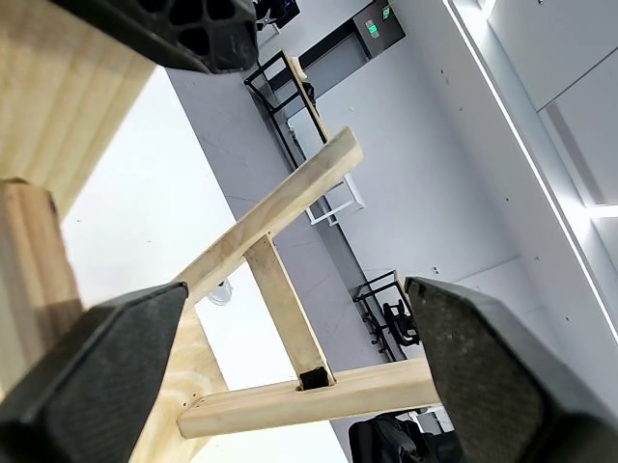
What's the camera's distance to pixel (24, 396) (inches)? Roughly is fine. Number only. 2
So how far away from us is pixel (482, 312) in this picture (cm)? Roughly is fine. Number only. 7
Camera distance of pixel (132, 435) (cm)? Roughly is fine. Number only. 7
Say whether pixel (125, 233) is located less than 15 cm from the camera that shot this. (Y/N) N.
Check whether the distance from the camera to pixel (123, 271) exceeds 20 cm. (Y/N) Y.
